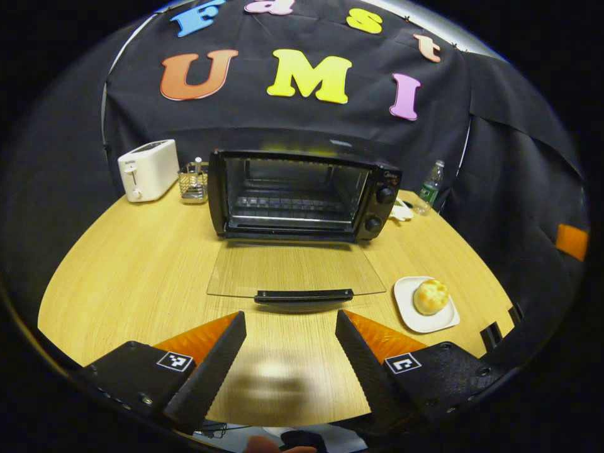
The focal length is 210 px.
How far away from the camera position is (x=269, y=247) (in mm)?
364

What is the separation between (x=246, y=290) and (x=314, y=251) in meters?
0.150

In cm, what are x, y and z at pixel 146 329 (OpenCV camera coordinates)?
(-20.8, 15.6, 17.3)

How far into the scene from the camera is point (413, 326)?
232 mm

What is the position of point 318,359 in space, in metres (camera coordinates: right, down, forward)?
(0.021, 0.184, 0.195)

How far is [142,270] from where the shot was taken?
25.6 centimetres

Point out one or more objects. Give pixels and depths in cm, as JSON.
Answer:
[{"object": "door handle", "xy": [304, 295], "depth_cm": 23.9}, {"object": "worktop", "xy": [148, 277], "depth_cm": 24.9}]

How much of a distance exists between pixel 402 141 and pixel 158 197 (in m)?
0.983

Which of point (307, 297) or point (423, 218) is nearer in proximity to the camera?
point (307, 297)

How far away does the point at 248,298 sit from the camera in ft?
0.867

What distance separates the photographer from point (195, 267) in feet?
0.961

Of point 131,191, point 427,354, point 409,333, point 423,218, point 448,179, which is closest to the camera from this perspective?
point 427,354

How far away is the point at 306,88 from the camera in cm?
58.5

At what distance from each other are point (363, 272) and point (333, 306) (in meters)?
0.098

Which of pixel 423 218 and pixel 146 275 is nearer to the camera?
pixel 146 275

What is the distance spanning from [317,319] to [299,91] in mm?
793

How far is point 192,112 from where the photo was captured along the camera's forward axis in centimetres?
53.5

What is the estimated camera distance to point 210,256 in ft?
1.054
